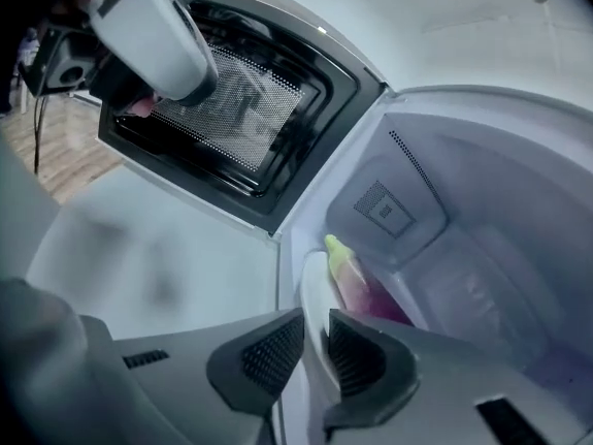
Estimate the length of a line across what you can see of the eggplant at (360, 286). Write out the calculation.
True span ≈ 3.7 cm
Endpoints: (343, 302), (373, 276)
Span in the image = √((373 − 343)² + (302 − 276)²) = 40 px
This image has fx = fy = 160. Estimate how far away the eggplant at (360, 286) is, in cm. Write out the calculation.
Depth = focal length × true span ÷ span in the image = 160 × 3.7 ÷ 40 = 14.8 cm
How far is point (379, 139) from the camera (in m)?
0.147
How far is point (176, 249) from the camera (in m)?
0.134
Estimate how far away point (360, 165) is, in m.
0.164
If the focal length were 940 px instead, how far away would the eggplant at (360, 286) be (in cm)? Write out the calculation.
Depth = focal length × true span ÷ span in the image = 940 × 3.7 ÷ 40 = 87.0 cm
